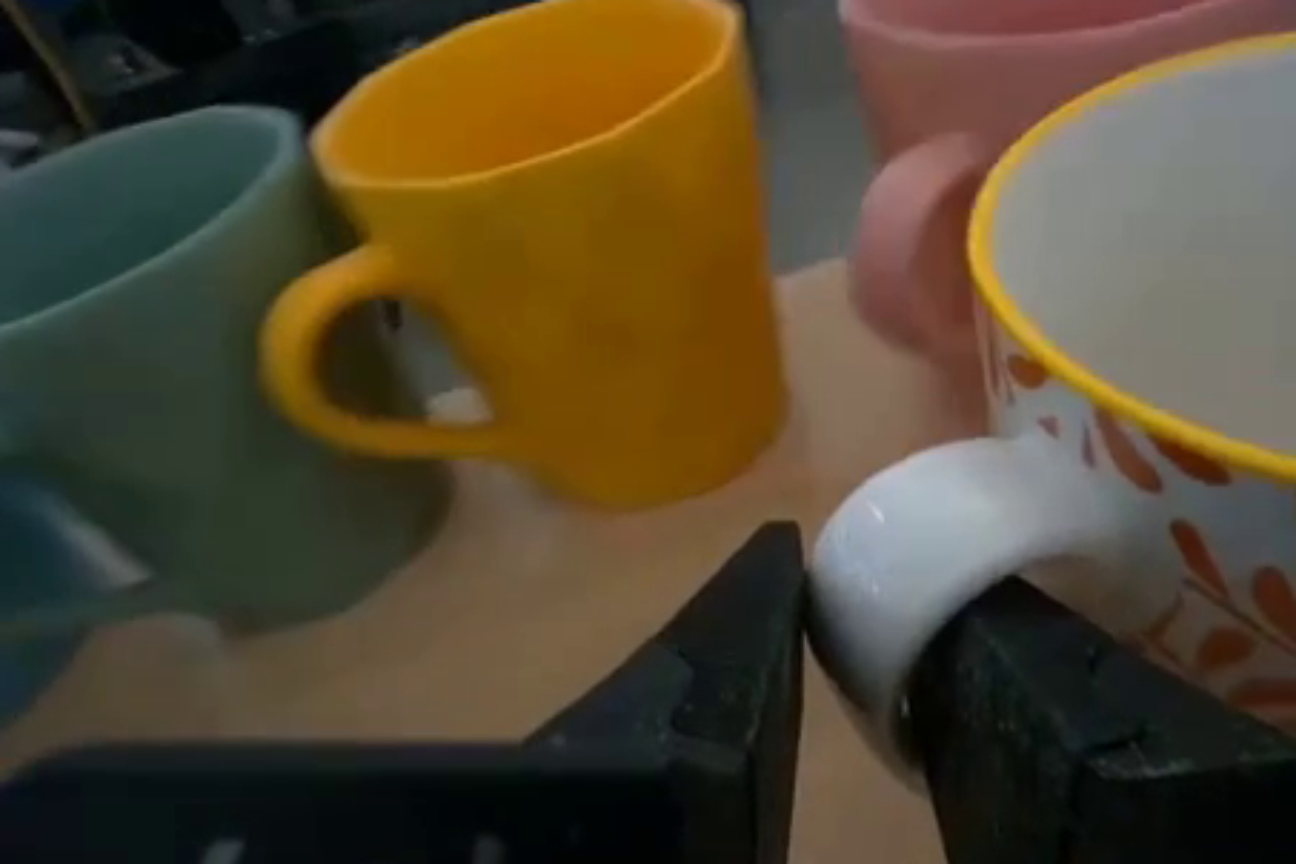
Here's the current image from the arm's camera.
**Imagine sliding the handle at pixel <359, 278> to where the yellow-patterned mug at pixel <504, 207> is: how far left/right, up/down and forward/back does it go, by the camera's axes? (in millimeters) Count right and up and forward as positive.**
+31, +11, -13

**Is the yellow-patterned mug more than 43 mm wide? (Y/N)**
Y

